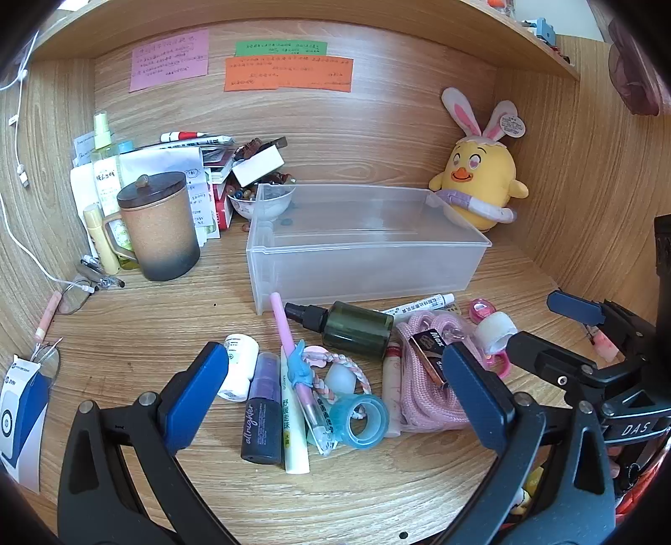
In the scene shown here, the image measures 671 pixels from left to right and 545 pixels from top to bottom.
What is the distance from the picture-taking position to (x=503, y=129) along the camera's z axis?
0.343m

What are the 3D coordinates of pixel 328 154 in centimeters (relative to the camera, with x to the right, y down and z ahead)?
(-1.0, -20.4, 42.1)

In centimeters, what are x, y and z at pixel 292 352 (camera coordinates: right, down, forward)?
(-3.1, 6.1, 18.2)

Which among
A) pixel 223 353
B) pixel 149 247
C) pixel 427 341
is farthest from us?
pixel 149 247

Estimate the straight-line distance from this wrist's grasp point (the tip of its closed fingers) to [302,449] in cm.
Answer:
8.3

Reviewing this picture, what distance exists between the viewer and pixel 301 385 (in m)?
0.163

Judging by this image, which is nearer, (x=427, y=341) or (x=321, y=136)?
(x=427, y=341)

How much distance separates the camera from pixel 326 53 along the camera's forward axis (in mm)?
305

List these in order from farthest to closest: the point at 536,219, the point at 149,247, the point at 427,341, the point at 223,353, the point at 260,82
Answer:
the point at 536,219
the point at 260,82
the point at 149,247
the point at 427,341
the point at 223,353

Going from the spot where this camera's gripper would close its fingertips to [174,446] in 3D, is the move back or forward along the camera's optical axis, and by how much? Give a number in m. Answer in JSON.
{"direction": "back", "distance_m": 0.077}

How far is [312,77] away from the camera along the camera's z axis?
32.9cm

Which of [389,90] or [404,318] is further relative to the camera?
[389,90]

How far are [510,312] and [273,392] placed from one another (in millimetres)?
289

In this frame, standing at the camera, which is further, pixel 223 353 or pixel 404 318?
pixel 404 318

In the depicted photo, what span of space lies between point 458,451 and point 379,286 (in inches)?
6.91

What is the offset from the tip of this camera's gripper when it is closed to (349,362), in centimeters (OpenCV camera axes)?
(1.2, 3.6, 6.1)

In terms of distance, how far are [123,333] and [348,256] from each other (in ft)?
0.819

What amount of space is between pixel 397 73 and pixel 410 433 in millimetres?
506

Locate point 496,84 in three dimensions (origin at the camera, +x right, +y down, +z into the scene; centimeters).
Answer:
(34.3, -39.2, 35.2)

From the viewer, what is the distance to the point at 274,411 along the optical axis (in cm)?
14.8

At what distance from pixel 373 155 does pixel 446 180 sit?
14.2cm

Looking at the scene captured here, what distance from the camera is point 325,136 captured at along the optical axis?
1.313 feet

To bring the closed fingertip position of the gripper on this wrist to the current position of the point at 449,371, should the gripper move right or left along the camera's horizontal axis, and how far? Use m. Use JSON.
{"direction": "right", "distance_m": 0.050}

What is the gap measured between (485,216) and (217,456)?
0.444m

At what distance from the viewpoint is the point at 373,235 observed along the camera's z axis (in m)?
0.382

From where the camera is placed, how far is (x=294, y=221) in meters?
0.362

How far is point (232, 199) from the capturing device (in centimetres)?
34.1
